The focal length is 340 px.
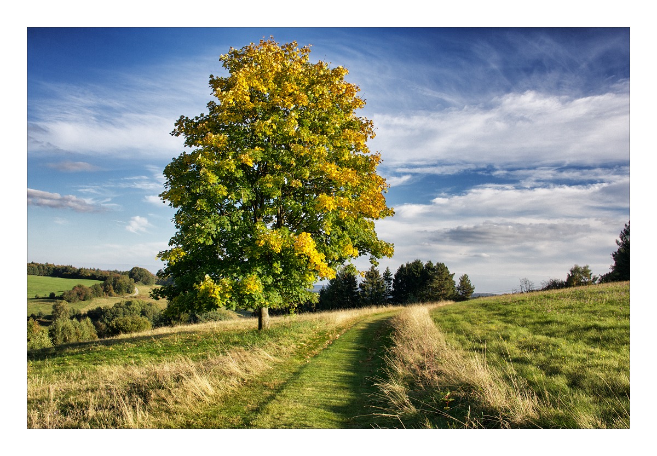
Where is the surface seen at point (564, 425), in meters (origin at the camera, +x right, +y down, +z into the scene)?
(3.94, 3.29, 5.71)

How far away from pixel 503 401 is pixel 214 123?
13.8m

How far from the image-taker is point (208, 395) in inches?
305

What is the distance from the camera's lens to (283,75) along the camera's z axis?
1448 centimetres

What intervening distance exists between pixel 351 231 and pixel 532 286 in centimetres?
3889

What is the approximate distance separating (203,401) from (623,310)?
16.5 m

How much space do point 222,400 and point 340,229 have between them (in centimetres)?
805

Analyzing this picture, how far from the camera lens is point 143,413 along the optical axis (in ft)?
22.3

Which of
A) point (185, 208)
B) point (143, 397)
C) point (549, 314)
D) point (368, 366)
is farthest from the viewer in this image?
point (549, 314)

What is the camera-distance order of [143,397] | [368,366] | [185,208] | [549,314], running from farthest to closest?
[549,314]
[185,208]
[368,366]
[143,397]

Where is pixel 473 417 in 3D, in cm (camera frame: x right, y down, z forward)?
(266, 346, 626)

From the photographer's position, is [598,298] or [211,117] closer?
[211,117]

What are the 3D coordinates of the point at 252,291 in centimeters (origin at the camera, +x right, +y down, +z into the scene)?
(-268, 223, 1199)

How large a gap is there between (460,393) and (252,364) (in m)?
5.65

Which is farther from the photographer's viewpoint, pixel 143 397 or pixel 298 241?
pixel 298 241

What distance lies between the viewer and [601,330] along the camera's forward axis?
11.7m

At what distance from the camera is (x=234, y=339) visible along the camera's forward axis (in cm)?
1416

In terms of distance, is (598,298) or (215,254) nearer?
(215,254)

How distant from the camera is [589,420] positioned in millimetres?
5695

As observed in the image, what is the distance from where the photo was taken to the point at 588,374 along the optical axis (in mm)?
7492

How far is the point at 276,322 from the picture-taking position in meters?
19.5

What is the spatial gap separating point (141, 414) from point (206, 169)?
26.9ft

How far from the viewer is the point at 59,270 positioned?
166 ft
